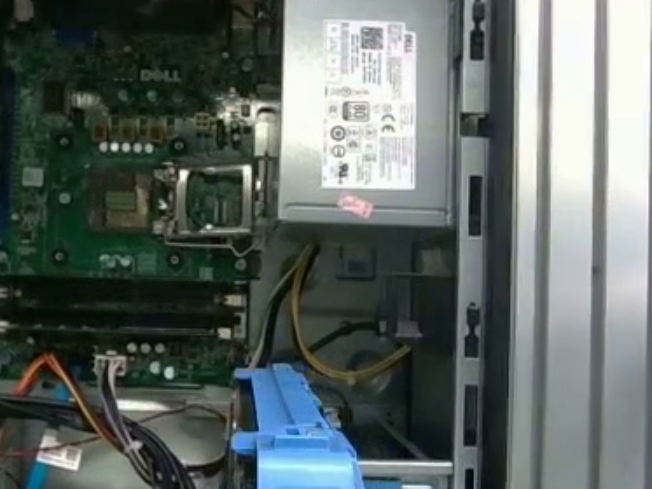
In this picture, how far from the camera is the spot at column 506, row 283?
31.0cm
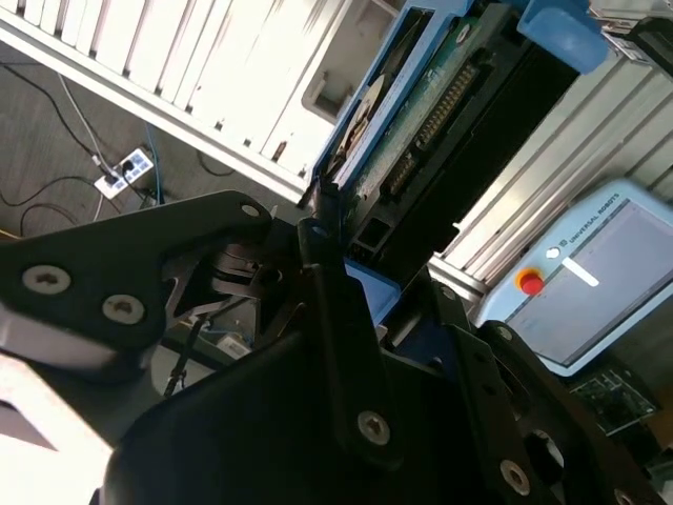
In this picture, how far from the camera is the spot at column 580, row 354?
66.3cm
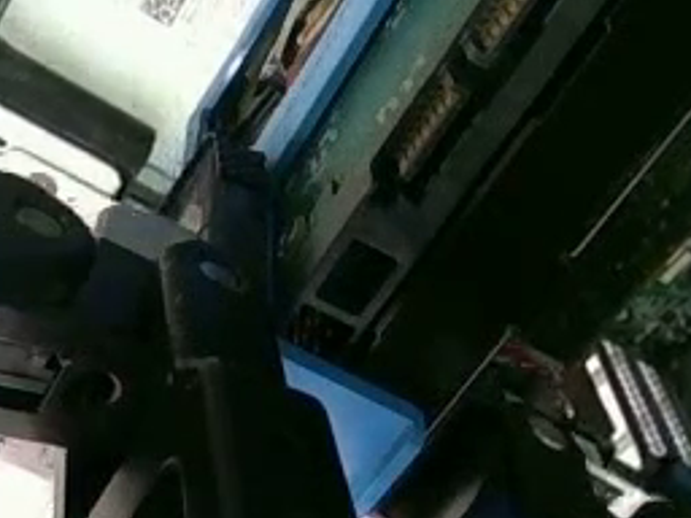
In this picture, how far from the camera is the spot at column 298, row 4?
19.5cm
